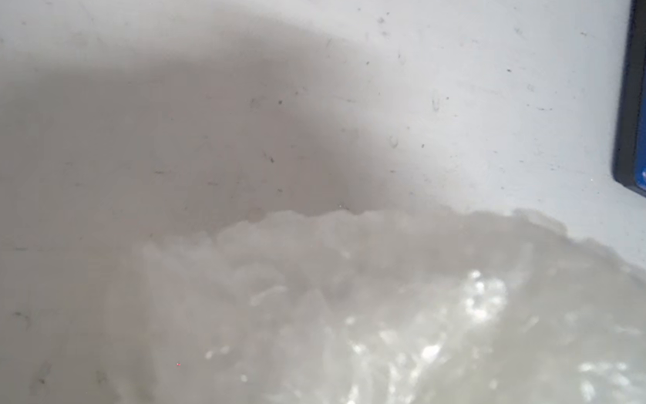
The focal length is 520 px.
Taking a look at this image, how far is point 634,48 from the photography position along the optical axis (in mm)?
284

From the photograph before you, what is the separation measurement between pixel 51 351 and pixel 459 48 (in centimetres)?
16.0

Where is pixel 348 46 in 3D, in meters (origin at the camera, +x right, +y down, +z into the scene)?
(0.005, -0.041, 0.160)

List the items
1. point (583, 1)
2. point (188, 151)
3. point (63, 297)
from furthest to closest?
point (583, 1)
point (188, 151)
point (63, 297)

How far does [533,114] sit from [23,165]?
193 millimetres

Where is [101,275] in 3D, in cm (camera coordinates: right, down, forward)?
(-4.9, 1.5, 10.7)

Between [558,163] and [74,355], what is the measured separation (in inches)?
8.10

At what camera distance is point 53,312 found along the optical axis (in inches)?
3.92

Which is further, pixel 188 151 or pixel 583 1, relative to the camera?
pixel 583 1

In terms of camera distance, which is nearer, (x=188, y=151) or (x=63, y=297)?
(x=63, y=297)

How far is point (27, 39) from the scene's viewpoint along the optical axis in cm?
9.7

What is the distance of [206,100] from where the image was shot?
0.414 ft

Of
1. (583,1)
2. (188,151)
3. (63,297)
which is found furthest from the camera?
(583,1)

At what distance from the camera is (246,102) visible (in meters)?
0.134

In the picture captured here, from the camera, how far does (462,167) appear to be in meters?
0.197

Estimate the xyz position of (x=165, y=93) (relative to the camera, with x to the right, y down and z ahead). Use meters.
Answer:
(-0.037, -0.024, 0.118)

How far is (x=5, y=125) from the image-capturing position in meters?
0.093

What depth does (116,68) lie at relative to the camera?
11.0cm

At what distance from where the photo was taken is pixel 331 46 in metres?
0.155

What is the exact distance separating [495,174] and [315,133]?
0.288 ft

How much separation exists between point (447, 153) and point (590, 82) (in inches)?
4.01
